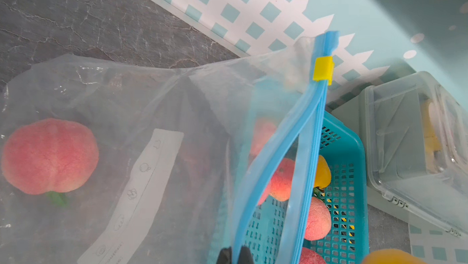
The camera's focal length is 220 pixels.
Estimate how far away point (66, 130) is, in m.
0.28
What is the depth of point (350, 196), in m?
0.42
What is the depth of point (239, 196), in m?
0.09
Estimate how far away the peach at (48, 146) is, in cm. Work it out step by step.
Actual span ≈ 8.2 cm
Edges: (47, 118), (52, 190)
Apparent span = √((52 - 47)² + (190 - 118)²) = 72 px
Depth = focal length · actual span / apparent span = 220 · 8.2 / 72 = 25.1 cm
